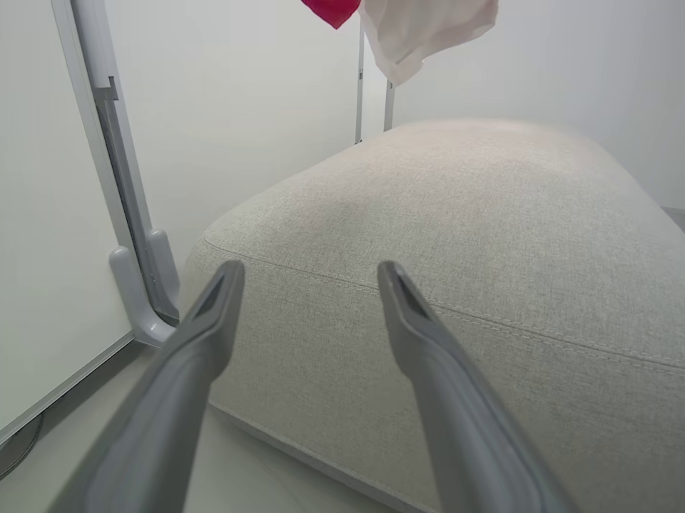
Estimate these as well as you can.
I want to know how far the spot at (372, 360) is from the spot at (282, 261).
A) 247 mm B) 126 mm
Answer: B
Which object, the spot at (606, 484) or the spot at (63, 306), has more distance to the camera?
A) the spot at (63, 306) B) the spot at (606, 484)
Answer: A
how far away is the spot at (282, 261) from the camera in this shot
A) 163 mm B) 341 mm C) 78 mm
Answer: B
What's the range from the camera to the spot at (488, 330)?
A) 557 mm B) 266 mm C) 127 mm D) 61 mm
Answer: B
In terms of distance from the camera, does the spot at (93, 163) exceed the spot at (372, 360)?
A) Yes B) No
Answer: A
